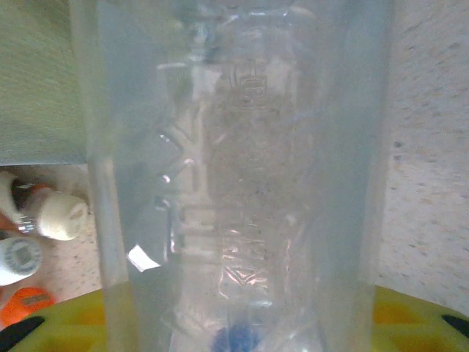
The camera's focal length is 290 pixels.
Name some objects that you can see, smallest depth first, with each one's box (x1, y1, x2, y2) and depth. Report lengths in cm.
- bottle with white cap: [0, 172, 88, 241]; 19.3 cm
- bottle with white cap: [0, 236, 42, 287]; 19.3 cm

